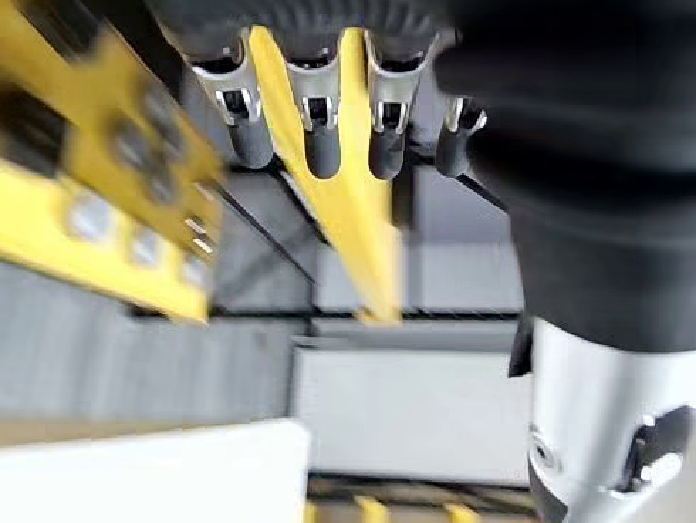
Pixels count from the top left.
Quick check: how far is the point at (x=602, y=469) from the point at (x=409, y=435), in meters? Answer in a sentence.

The straight-line distance between the point at (x=602, y=469) and the point at (x=409, y=435) is 1.60 meters.

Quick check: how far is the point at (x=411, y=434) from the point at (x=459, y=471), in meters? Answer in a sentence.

The straight-line distance between the point at (x=411, y=434) and the point at (x=459, y=471) is 0.22 meters.

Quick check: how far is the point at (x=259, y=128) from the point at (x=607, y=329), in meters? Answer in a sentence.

The straight-line distance between the point at (x=259, y=128) and the point at (x=607, y=329) is 0.14 meters.

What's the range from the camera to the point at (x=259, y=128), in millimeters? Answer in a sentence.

The camera sees the point at (x=259, y=128) at a depth of 171 millimeters.

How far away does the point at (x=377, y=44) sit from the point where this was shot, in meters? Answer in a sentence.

The point at (x=377, y=44) is at a depth of 0.09 meters.

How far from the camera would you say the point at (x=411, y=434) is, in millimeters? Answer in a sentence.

The point at (x=411, y=434) sits 1619 millimeters from the camera.

